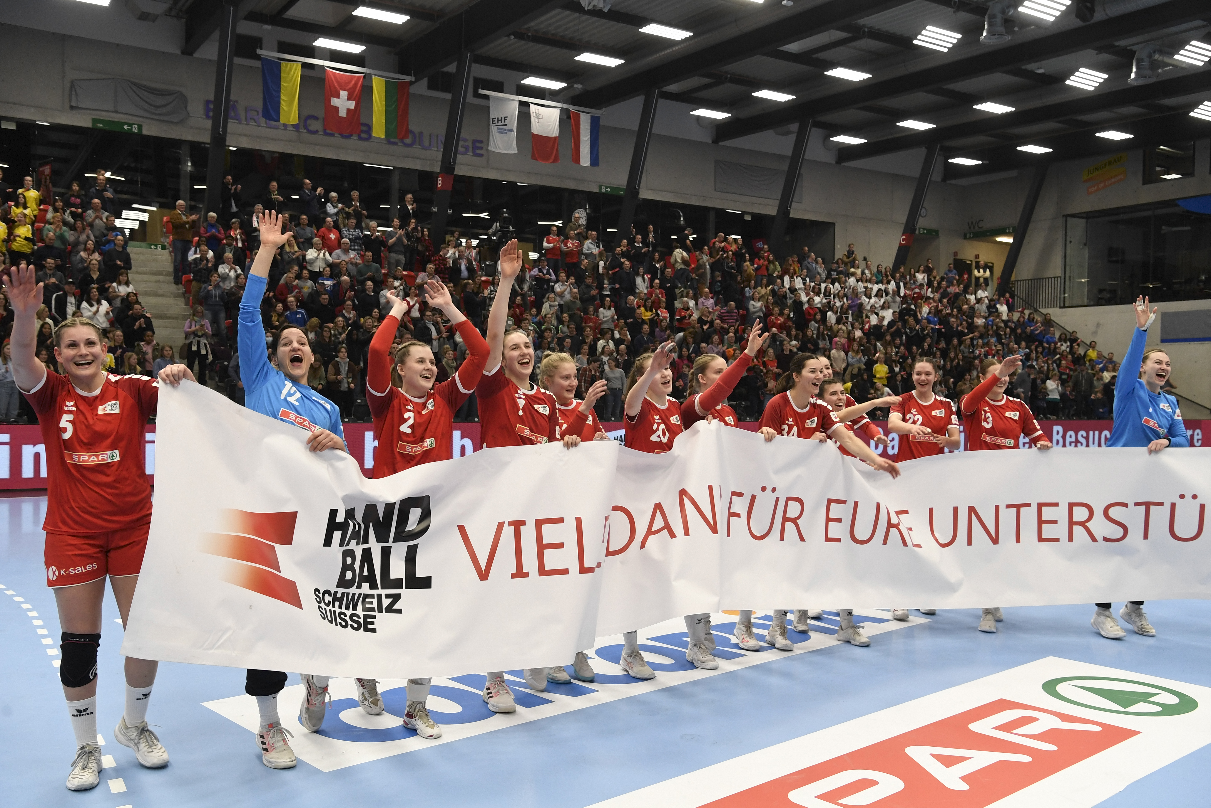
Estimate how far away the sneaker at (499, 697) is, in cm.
546.0
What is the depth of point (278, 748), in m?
4.605
